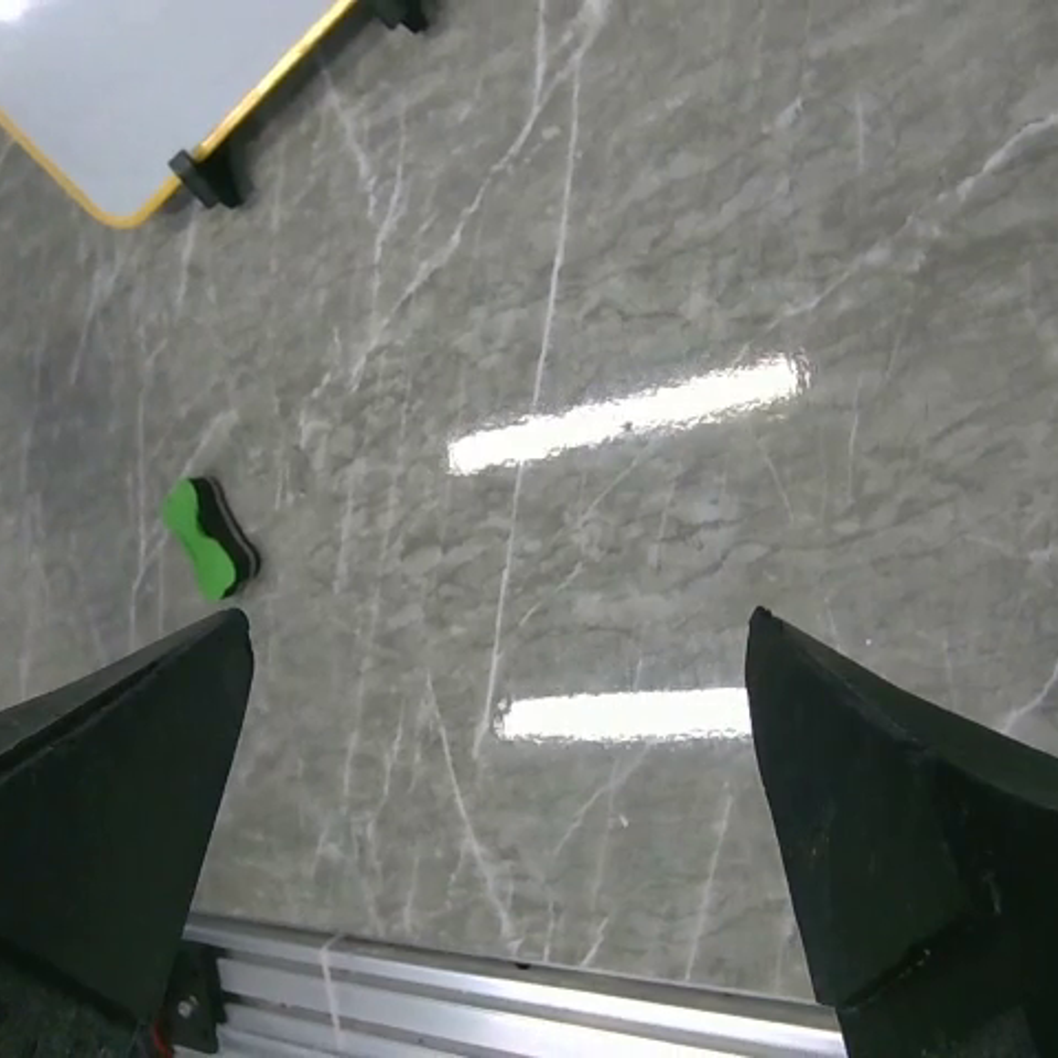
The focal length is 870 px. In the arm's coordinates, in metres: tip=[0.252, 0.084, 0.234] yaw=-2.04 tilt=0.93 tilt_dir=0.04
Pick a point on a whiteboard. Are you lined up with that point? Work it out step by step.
Whiteboard: pixel (106, 87)
Where the gripper would land if lowered straight down: (831, 523)
Error right in the picture ≈ -0.359 m
Error up in the picture ≈ 0.218 m
Picture right, in the arm's axes = (cos(yaw), sin(yaw)) = (cos(-2.04), sin(-2.04)) = (-0.452, -0.892)
Picture up, in the arm's axes = (-sin(yaw), cos(yaw)) = (0.892, -0.452)
Move = error right × picture right + error up × picture up = -0.359 × (-0.452, -0.892) + 0.218 × (0.892, -0.452) = (0.357, 0.222) m
Target = tip + move = (0.252, 0.084) + (0.357, 0.222) = (0.609, 0.306) m
Length of the move = √(0.357² + 0.222²) = 0.420 m
Lined up (within 0.02 m)? 0.420 ≥ 0.02, so no
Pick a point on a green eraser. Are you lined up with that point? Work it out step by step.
Green eraser: pixel (225, 560)
Where the gripper would land if lowered straight down: (831, 523)
Error right in the picture ≈ -0.329 m
Error up in the picture ≈ -0.037 m
Picture right, in the arm's axes = (cos(yaw), sin(yaw)) = (cos(-2.04), sin(-2.04)) = (-0.452, -0.892)
Picture up, in the arm's axes = (-sin(yaw), cos(yaw)) = (0.892, -0.452)
Move = error right × picture right + error up × picture up = -0.329 × (-0.452, -0.892) + (-0.037) × (0.892, -0.452) = (0.116, 0.310) m
Target = tip + move = (0.252, 0.084) + (0.116, 0.310) = (0.368, 0.394) m
Length of the move = √(0.116² + 0.310²) = 0.331 m
Lined up (within 0.02 m)? 0.331 ≥ 0.02, so no
